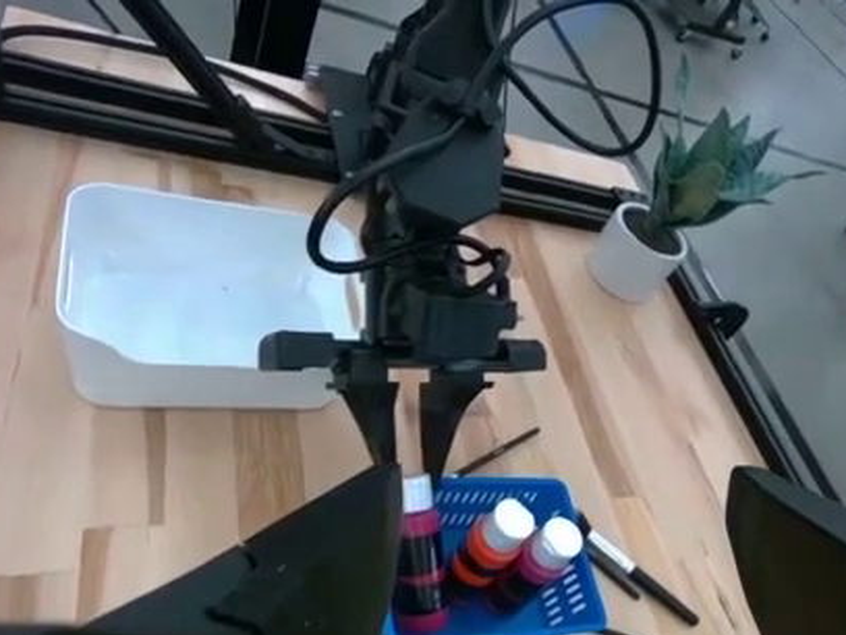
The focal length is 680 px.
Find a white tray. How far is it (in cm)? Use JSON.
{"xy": [187, 277], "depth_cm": 53.6}
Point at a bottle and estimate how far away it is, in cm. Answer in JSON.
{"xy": [552, 548], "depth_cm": 41.7}
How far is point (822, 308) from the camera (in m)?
3.08
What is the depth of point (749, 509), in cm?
9.8
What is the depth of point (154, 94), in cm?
63.8
